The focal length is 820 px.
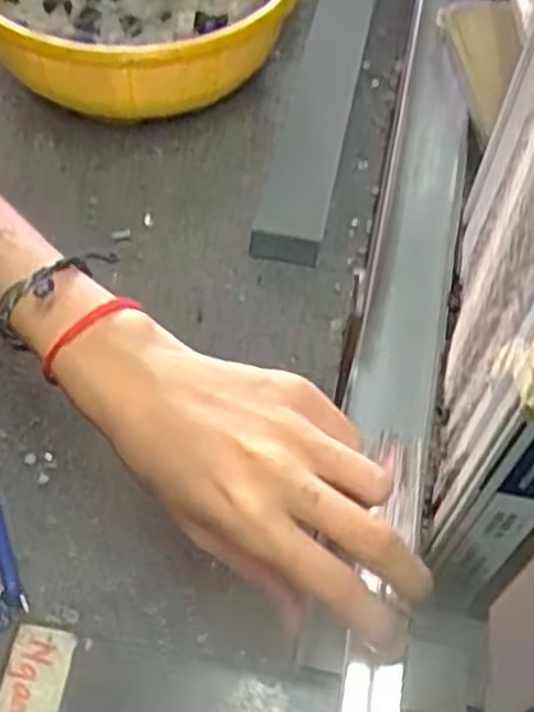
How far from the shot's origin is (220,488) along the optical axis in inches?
10.90

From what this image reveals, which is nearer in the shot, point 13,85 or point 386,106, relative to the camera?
point 13,85

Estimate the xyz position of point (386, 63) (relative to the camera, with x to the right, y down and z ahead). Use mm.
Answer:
(87, -211, 648)

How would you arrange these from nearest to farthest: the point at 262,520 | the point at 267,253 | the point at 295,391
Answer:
the point at 262,520
the point at 295,391
the point at 267,253

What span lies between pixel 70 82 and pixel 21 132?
2.88 inches

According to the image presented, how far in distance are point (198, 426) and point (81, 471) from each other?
6.17 inches

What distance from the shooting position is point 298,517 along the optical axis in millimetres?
272

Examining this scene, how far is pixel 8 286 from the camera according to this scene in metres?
0.33

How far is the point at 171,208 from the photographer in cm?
52.5

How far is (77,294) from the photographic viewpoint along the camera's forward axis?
0.33 m

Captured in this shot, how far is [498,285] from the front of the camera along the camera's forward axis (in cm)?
30.9

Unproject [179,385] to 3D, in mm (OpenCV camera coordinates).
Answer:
(-33, 12, 304)

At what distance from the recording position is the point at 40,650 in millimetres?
295

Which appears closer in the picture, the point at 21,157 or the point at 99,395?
the point at 99,395

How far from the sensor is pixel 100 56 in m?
0.48

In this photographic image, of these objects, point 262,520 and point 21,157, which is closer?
point 262,520

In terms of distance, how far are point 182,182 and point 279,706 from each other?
1.140ft

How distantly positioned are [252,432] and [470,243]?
7.00 inches

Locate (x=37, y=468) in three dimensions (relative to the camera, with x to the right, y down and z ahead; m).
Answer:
(-0.122, 0.060, 0.425)

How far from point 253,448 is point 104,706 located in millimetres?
112

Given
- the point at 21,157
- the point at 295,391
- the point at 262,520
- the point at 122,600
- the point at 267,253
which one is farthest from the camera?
the point at 21,157

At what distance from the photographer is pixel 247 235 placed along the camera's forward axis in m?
0.51

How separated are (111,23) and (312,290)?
0.23 meters
